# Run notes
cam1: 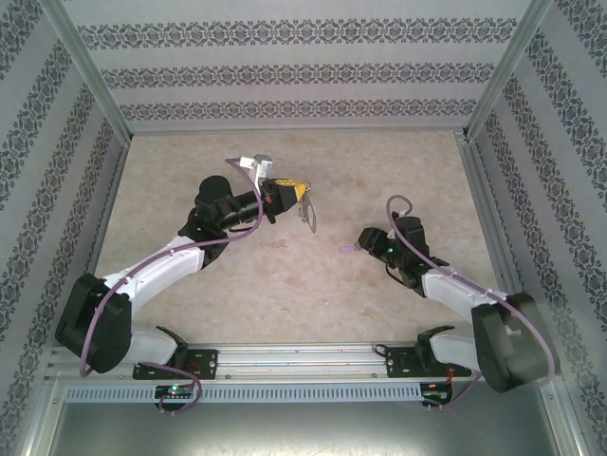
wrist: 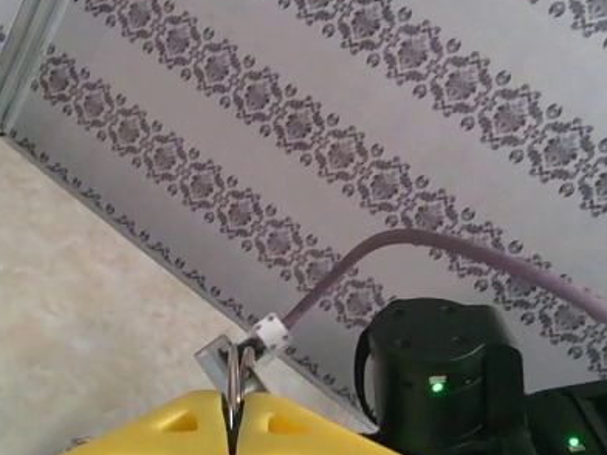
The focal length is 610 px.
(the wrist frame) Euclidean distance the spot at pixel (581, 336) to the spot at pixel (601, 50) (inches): 11.6
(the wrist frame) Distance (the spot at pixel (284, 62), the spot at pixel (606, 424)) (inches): 19.5
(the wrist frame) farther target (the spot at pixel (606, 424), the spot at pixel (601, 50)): spot at pixel (601, 50)
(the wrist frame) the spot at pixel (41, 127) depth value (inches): 30.9
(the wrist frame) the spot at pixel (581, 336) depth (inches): 27.0
